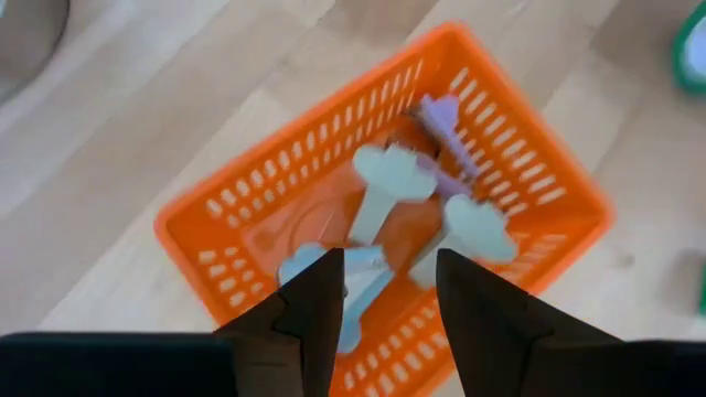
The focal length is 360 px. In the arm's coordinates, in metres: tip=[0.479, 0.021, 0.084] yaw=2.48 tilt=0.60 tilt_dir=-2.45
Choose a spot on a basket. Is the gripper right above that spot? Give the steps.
Basket: pixel (278, 202)
Going straight down, the gripper lands at: (359, 273)
Gap right in the image ≈ -0.040 m
Gap up in the image ≈ 0.036 m
Image right, in the arm's axes = (cos(yaw), sin(yaw)) = (cos(2.48), sin(2.48)) = (-0.789, 0.614)
Image up, in the arm's axes = (-sin(yaw), cos(yaw)) = (-0.614, -0.789)
Move = gap right * image right + gap up * image up = -0.040 * (-0.789, 0.614) + 0.036 * (-0.614, -0.789) = (0.009, -0.053) m
New position = tip + move = (0.479, 0.021) + (0.009, -0.053) = (0.488, -0.032) m
Length of the move = sqrt(0.009^2 + (-0.053)^2) = 0.054 m
Lined up (within 0.02 m)? 0.054 >= 0.02, so no
